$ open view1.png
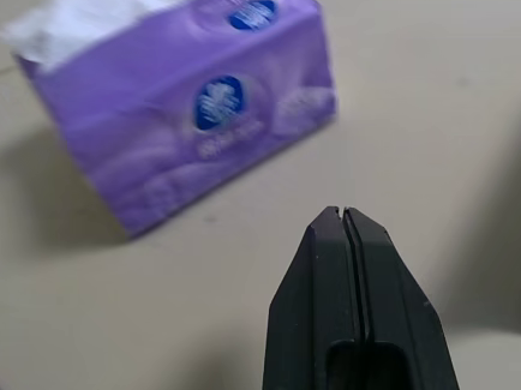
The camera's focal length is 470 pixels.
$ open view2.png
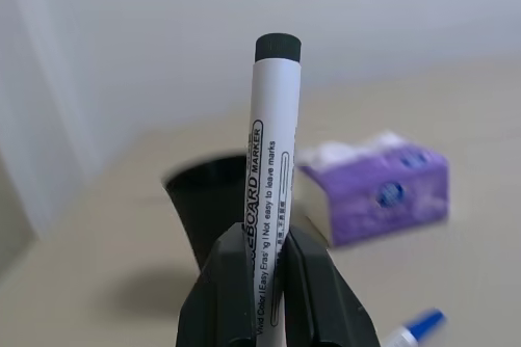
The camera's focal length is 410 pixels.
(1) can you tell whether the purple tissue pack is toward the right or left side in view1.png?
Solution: left
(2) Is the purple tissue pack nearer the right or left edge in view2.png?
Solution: right
